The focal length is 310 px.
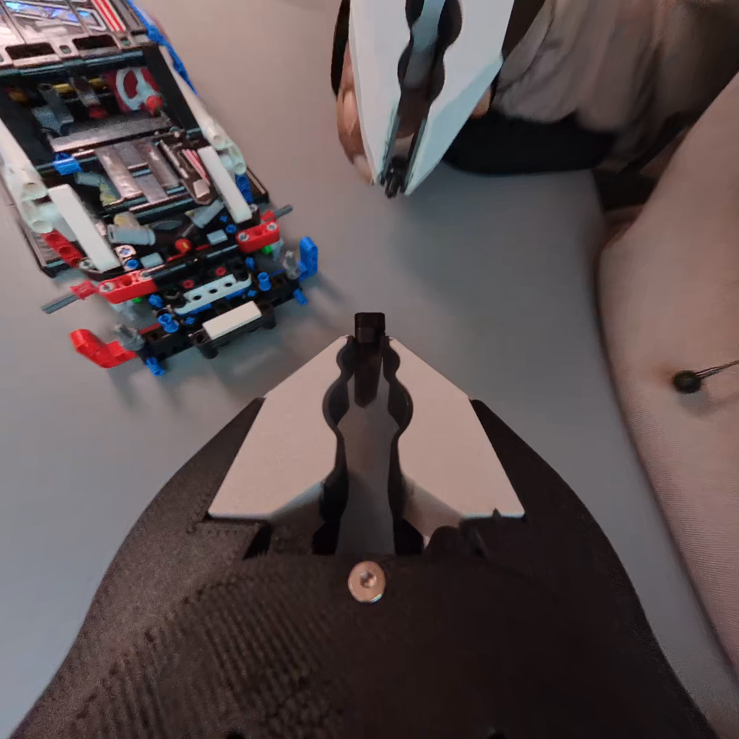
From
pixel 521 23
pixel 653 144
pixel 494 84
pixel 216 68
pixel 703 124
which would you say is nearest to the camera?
pixel 521 23

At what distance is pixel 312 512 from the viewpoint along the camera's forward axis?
6.9cm

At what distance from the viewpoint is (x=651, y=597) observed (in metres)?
0.152

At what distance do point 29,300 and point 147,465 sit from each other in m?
0.109

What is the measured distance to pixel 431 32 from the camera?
155 mm

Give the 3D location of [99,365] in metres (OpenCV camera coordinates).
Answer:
(-0.126, -0.002, 0.144)

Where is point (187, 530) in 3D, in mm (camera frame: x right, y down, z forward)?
(-36, 32, 61)

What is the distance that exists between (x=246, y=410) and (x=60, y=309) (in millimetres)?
145

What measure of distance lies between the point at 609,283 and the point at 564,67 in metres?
0.175

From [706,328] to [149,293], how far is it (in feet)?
0.935

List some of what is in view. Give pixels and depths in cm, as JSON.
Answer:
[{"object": "partly built Lego car", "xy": [140, 208], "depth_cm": 12.7}, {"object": "grey table", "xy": [460, 280], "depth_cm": 20.9}]

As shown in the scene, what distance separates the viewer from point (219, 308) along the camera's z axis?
15.8cm

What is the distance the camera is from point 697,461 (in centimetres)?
15.8

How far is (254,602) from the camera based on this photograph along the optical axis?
1.87 inches

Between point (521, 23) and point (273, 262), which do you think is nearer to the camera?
point (521, 23)

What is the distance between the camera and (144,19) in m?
0.185

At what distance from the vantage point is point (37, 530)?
12.2 centimetres

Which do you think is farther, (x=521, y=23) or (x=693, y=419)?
(x=693, y=419)
